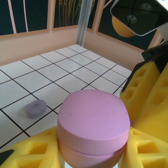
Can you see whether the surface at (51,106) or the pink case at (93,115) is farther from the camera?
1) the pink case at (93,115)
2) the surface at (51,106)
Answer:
2)
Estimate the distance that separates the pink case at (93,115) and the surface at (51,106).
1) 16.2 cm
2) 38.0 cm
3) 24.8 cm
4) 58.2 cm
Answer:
2)
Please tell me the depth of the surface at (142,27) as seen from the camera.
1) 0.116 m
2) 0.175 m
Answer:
1)
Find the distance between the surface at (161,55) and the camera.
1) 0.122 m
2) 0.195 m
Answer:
1)
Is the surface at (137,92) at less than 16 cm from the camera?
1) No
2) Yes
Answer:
2)
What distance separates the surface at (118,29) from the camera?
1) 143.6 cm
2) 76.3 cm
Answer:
2)
